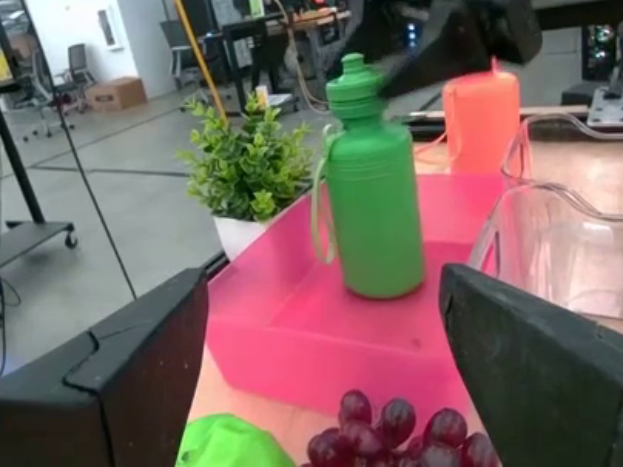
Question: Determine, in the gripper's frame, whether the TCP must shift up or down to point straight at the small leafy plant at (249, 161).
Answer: Shift down.

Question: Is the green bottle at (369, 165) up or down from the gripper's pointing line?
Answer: You'd move down.

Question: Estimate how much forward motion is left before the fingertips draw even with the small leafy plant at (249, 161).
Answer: About 13.1 in, forward only.

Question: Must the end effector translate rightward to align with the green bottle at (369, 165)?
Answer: yes

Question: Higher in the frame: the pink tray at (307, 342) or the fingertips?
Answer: The fingertips are higher in the frame.

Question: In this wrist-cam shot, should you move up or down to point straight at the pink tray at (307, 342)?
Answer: Down, in its own frame.

